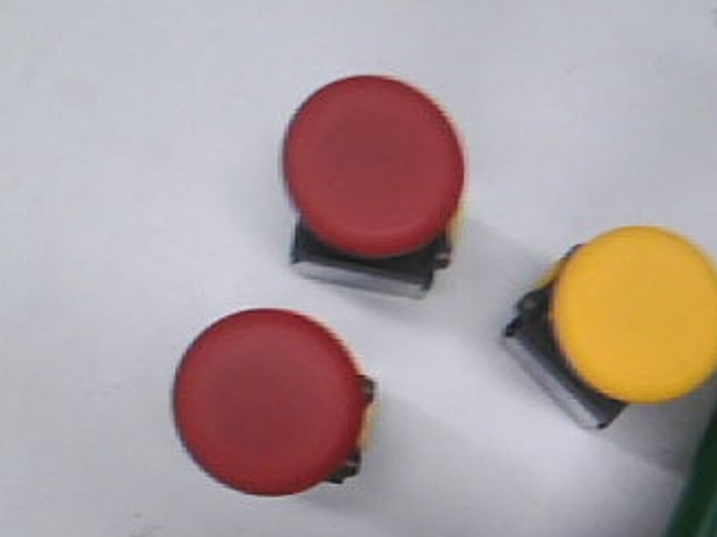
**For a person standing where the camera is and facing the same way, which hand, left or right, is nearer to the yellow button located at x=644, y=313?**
right

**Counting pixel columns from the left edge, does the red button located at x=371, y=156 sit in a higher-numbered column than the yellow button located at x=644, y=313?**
no

